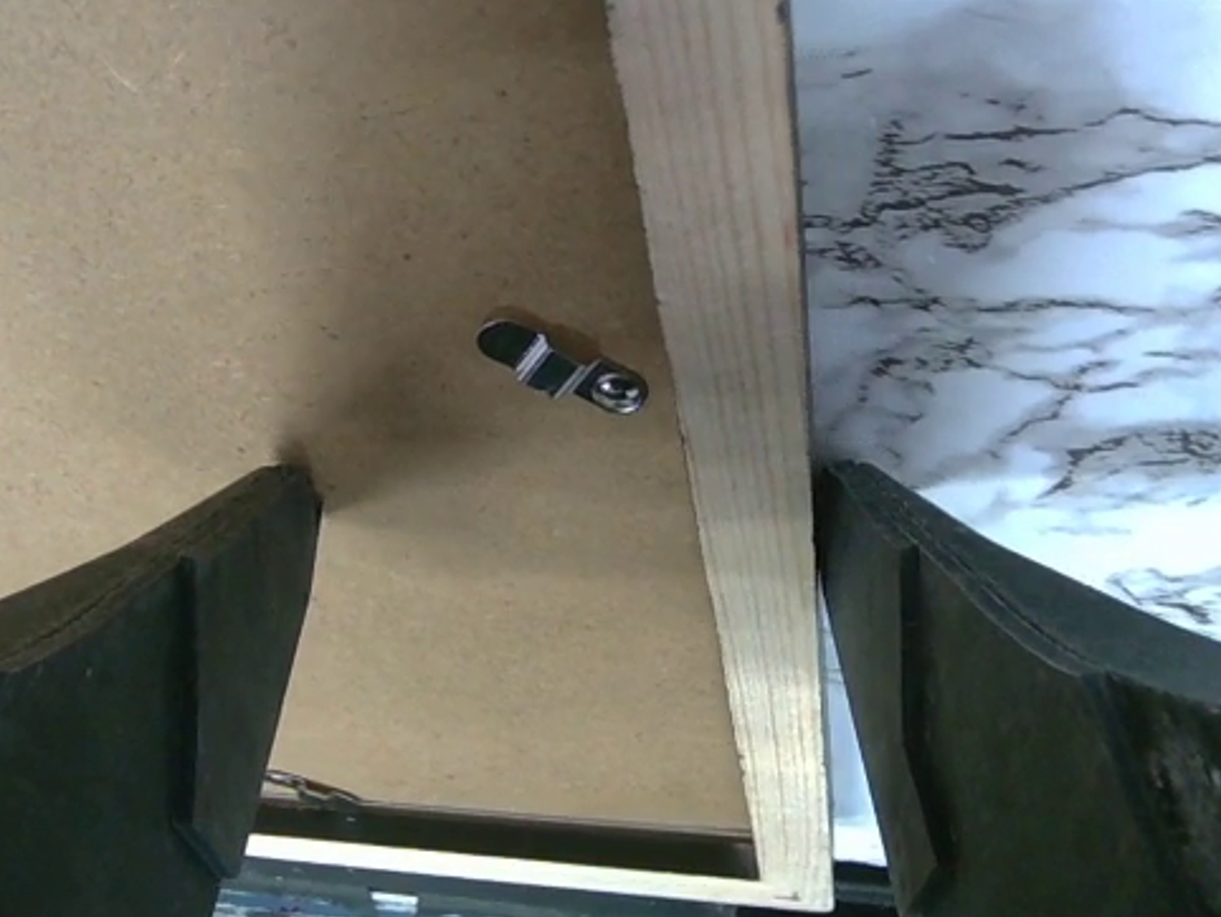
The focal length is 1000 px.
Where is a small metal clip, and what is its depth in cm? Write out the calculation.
Location: (507, 338)
Opposite edges: (479, 331), (642, 406)
Size in pixels = √((642 - 479)² + (406 - 331)²) = 179 px
Actual size ≈ 2.4 cm
Depth = focal length × actual size / size in pixels = 1000 × 2.4 / 179 = 13.4 cm
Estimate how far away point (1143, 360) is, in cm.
12.7
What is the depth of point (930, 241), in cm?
12.0
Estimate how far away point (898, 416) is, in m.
0.140
